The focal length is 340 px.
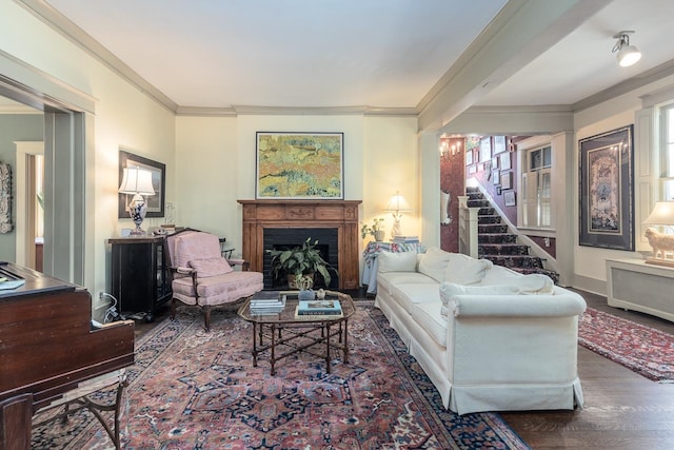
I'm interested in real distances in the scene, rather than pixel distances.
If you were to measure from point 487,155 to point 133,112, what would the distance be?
24.9 ft

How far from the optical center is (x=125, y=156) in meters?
3.97

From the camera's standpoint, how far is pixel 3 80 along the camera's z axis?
8.25 ft

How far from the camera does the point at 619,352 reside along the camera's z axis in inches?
112

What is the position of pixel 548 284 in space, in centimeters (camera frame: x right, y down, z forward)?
(128, 36, 205)

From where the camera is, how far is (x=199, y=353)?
2.86 metres

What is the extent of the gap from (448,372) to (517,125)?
467 centimetres

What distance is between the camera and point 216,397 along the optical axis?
2146 mm

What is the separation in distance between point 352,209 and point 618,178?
366 cm

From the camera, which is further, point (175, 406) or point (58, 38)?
point (58, 38)

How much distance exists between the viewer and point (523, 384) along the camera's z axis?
1979mm

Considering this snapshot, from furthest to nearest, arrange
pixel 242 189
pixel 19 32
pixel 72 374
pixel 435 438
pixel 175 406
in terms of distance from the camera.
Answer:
pixel 242 189 > pixel 19 32 > pixel 175 406 > pixel 435 438 > pixel 72 374

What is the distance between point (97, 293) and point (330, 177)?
3.33m

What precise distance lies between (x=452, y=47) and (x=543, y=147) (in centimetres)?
399

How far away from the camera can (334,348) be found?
285 centimetres

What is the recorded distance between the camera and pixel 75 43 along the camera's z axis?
10.4ft

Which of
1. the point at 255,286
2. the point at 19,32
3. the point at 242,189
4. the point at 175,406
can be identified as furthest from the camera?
the point at 242,189

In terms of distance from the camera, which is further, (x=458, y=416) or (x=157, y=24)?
(x=157, y=24)

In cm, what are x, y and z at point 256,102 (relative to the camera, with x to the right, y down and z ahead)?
(-122, -184, 508)

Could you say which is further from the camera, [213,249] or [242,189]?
[242,189]

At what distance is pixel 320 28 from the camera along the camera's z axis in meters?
3.12

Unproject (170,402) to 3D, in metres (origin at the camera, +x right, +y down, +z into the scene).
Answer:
(-1.04, 1.10, 2.10)

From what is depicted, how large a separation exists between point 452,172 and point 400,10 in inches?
175
